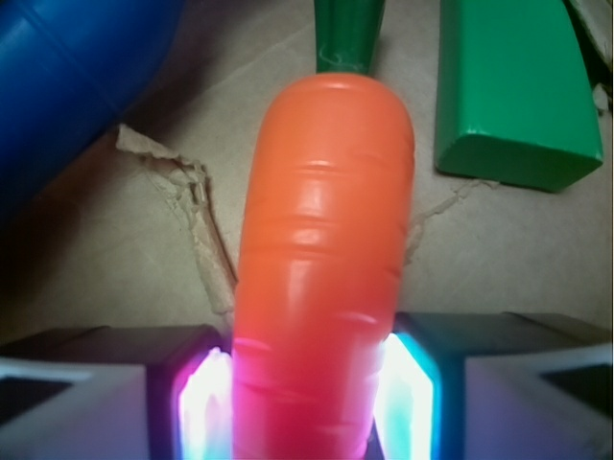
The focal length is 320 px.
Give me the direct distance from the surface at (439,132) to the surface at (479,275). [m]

Approximately 0.032 m.

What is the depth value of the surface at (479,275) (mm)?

Approximately 65 mm.

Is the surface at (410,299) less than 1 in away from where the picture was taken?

No.

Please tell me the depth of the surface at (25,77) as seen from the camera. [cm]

Approximately 4.9 cm.

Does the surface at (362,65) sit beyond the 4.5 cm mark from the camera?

Yes.

